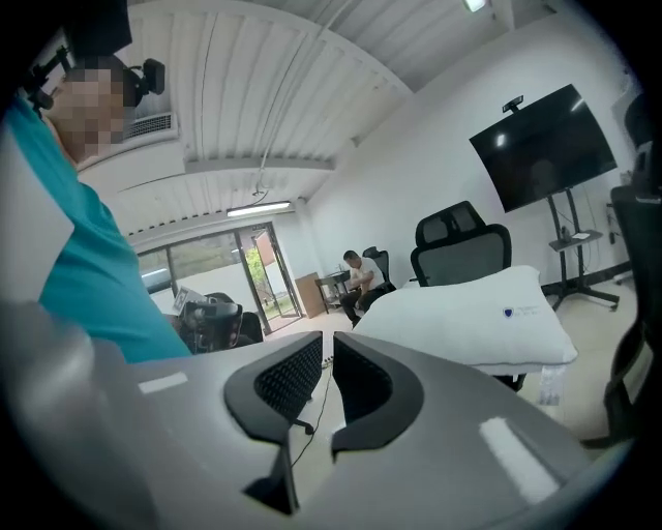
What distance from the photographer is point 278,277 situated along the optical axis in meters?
3.918

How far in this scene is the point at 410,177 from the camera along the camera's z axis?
1.765 m

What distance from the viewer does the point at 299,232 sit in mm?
3864

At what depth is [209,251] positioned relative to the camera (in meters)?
3.045

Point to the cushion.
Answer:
(476, 311)

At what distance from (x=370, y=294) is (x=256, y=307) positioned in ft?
9.017

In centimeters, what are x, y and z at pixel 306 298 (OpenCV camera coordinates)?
(-56.0, 87.2, 355.1)

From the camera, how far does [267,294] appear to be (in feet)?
12.018

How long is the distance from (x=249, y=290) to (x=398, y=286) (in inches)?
122.58

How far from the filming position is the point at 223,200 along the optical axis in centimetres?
254.8

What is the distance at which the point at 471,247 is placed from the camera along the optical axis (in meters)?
0.594

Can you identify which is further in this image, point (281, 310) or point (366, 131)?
point (281, 310)

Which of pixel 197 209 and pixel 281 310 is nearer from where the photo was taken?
pixel 197 209

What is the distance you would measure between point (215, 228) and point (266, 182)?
5.355 feet

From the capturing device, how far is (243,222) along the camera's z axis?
335.9cm

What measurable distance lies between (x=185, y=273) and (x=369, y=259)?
12.545 feet

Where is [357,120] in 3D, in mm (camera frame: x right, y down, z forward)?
(383, -2028, 1798)

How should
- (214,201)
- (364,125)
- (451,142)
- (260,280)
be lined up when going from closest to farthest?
(451,142), (364,125), (214,201), (260,280)
